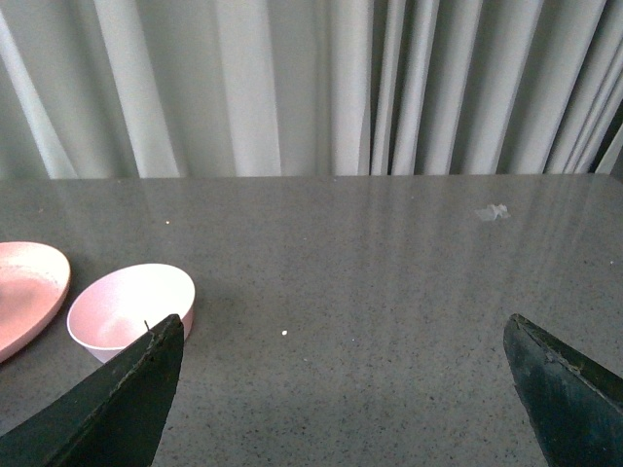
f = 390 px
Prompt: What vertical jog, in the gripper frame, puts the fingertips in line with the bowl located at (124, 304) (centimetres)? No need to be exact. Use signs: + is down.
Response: 21

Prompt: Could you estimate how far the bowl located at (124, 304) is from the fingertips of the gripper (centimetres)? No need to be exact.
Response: 40

